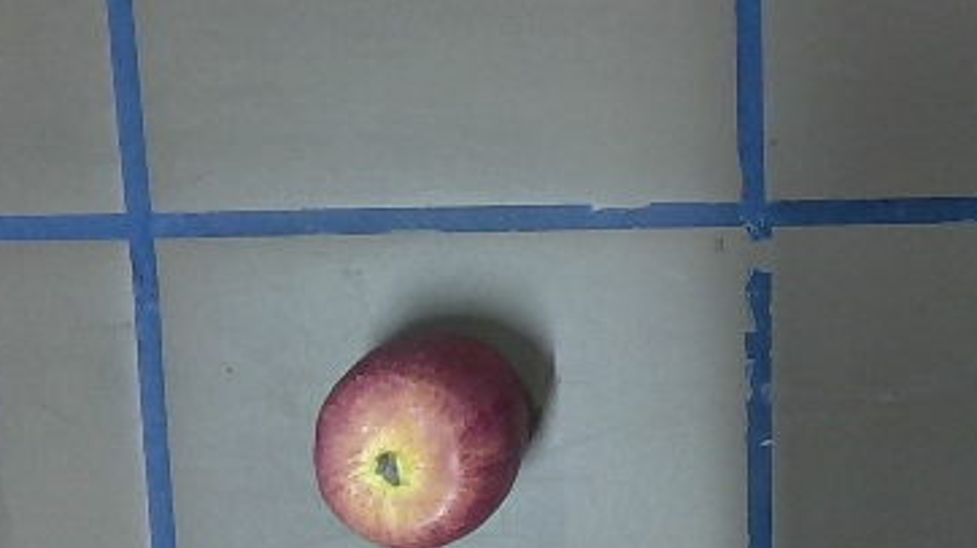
**For the red apple, is its width over 0.2 m?**
No.

**The red apple — depth?**
Roughly 0.433 m.

